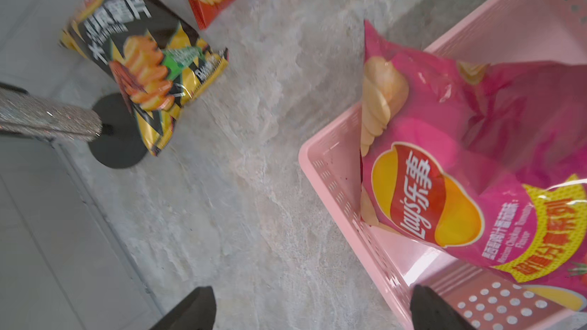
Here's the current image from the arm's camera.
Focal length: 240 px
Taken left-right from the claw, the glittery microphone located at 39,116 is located 11.2 inches left.
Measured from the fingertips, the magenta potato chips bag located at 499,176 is 5.1 inches away.
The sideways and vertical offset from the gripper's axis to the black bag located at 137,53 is 8.3 inches left and 2.5 inches up.
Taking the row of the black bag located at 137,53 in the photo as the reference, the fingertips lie below it.
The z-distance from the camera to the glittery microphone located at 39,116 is 9.6 inches.
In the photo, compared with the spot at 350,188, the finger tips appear lower.
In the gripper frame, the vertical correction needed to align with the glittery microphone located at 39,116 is 0.5 inches up.
